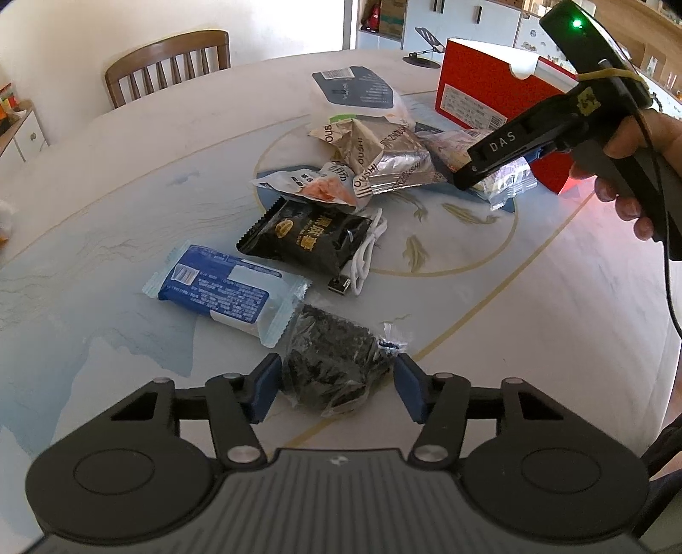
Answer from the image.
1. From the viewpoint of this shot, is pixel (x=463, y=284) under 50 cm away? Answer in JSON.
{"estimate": true}
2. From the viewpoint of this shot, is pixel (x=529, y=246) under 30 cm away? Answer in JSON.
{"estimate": true}
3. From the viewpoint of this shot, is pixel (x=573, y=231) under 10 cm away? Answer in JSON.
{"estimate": false}
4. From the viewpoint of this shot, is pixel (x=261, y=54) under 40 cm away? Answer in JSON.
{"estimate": false}
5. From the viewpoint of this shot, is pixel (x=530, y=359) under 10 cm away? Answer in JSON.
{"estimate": false}
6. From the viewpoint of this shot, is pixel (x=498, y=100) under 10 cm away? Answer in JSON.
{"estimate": false}
